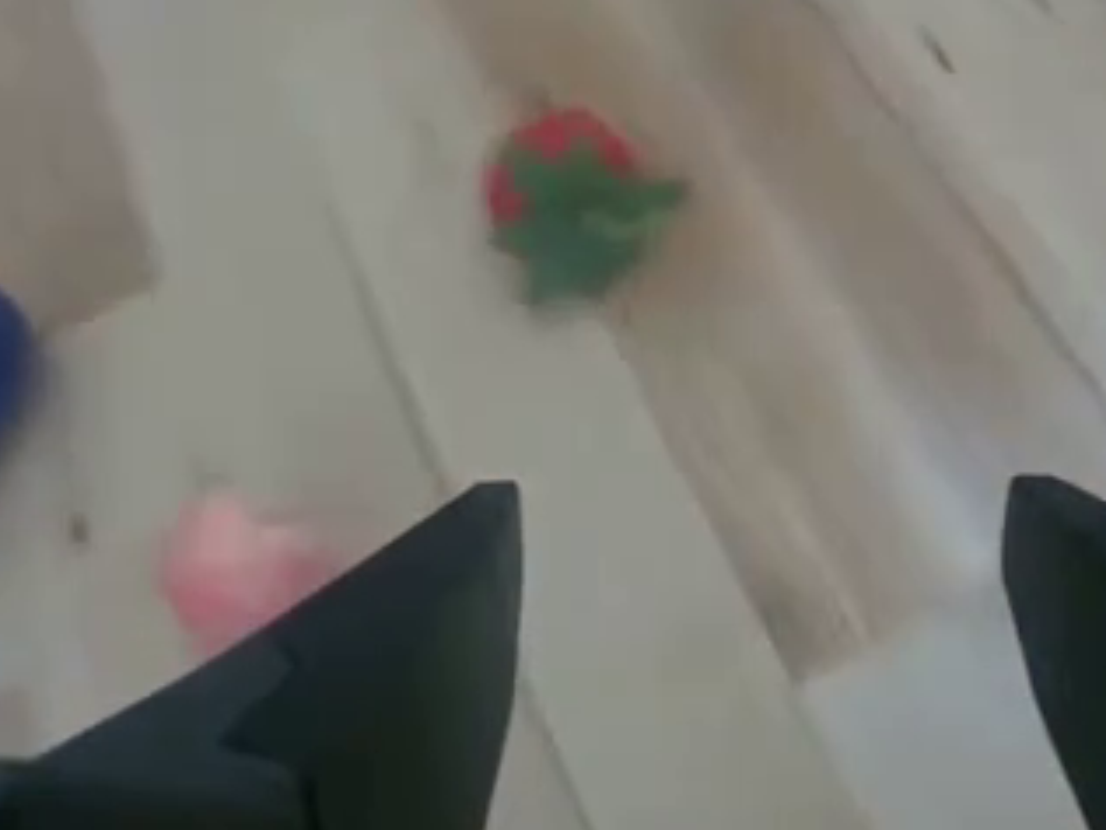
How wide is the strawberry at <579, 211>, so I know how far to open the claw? 3.6 cm
